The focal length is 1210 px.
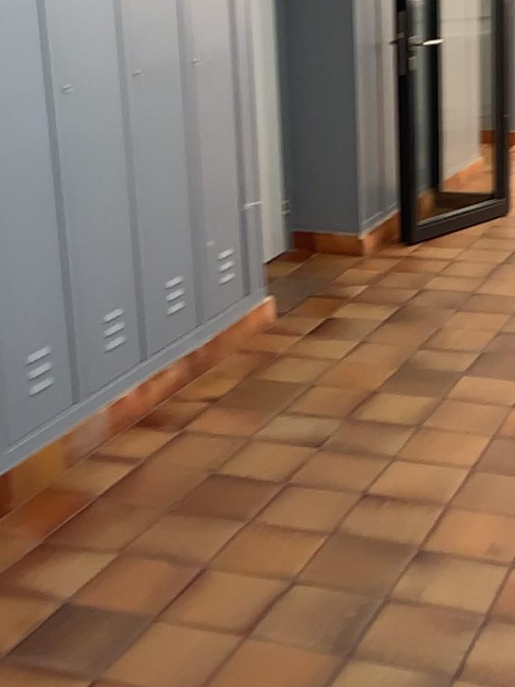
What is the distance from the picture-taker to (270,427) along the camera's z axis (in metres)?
4.11

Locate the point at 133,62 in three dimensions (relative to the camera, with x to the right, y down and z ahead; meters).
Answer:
(-0.42, -0.95, 4.07)

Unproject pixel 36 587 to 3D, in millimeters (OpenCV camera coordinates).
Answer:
(-556, 610, 3224)

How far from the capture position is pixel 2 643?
2.98m

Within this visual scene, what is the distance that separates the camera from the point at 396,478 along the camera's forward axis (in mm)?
3690

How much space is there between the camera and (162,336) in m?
4.46

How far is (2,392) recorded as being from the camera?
3615mm

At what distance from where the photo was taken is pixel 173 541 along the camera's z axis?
3.39 m

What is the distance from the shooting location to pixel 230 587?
3150 millimetres

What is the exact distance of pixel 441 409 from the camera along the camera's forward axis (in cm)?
418

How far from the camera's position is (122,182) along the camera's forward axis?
4.09 m

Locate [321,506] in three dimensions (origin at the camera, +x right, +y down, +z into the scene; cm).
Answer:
(19, 46, 354)
